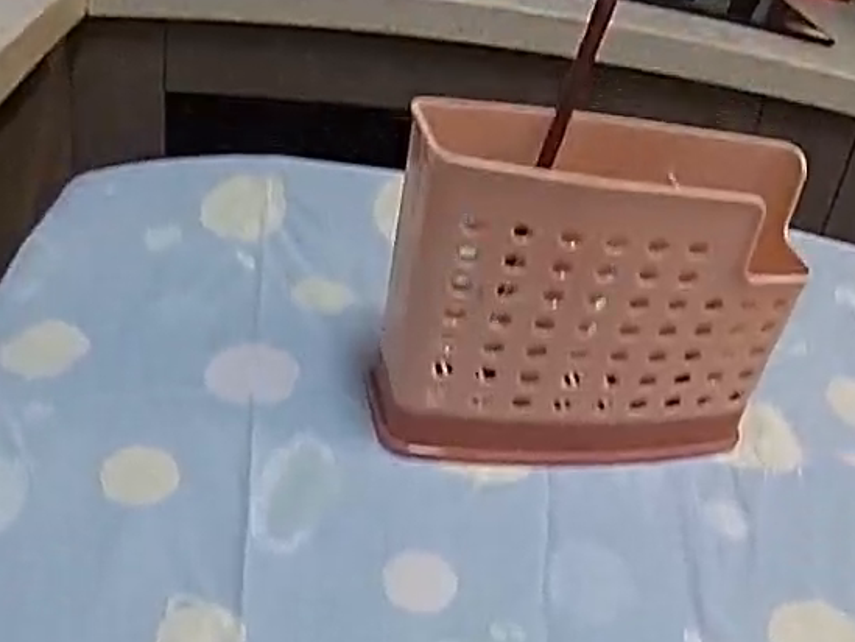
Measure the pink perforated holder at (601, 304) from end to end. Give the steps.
Real size ≈ 15.8 cm
Edges: (575, 462), (609, 116)
Size in the image = √((609 - 575)² + (462 - 116)²) = 348 px
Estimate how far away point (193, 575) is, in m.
0.357
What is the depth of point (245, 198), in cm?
55.7
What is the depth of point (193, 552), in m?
0.366
